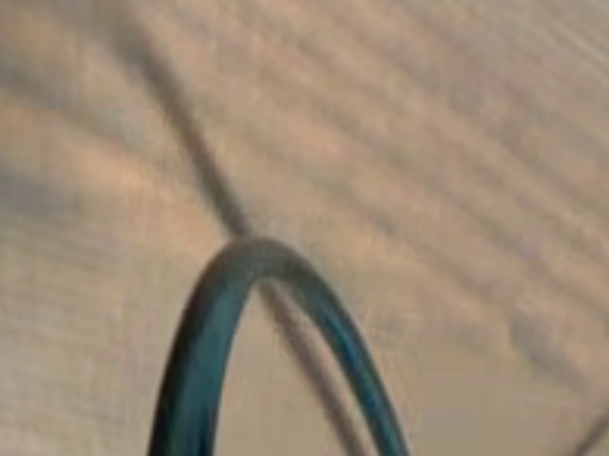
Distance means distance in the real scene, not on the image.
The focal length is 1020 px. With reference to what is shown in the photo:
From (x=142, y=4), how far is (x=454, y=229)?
105 mm

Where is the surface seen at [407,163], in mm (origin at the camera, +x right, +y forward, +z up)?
(23, 248, 15)

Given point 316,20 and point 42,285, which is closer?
point 42,285

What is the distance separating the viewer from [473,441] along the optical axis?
0.893 ft

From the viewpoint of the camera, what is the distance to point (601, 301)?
309 millimetres

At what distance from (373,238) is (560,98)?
0.080 m

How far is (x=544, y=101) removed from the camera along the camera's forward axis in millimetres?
284

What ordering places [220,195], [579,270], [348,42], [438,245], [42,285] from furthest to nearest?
1. [579,270]
2. [438,245]
3. [348,42]
4. [220,195]
5. [42,285]

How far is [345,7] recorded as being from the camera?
231 millimetres

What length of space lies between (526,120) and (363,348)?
8.1 cm

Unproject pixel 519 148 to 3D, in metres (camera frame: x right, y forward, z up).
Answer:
(0.054, 0.278, 0.020)

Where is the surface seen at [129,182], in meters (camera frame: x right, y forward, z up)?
(-0.034, 0.193, 0.009)

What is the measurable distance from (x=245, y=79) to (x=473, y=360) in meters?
0.103

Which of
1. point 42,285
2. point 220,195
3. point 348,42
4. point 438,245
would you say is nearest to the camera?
point 42,285

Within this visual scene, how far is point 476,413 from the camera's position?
0.272 metres

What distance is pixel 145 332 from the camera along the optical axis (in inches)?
7.78

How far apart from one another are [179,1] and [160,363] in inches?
2.82

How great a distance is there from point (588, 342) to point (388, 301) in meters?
0.086

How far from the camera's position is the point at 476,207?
26.7cm

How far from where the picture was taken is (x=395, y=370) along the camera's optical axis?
24.9 cm

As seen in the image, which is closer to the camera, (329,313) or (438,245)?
(329,313)

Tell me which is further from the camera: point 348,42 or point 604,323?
point 604,323

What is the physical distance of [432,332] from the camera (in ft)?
0.848
